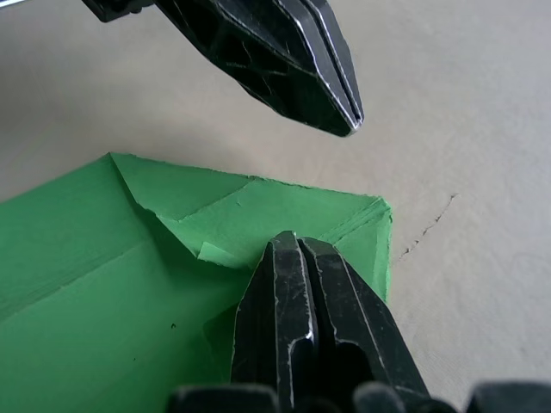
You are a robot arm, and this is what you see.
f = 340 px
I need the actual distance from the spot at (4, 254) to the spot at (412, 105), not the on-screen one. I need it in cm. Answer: ~15.8 cm.
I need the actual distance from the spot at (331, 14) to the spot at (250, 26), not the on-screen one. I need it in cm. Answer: ~2.4 cm.
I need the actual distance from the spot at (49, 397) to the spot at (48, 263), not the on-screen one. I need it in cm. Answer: ~3.9 cm.
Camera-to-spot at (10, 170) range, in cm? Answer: ~13.2 cm.
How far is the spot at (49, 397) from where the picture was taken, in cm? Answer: ~8.8 cm.
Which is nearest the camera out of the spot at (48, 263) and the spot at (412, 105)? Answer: The spot at (48, 263).
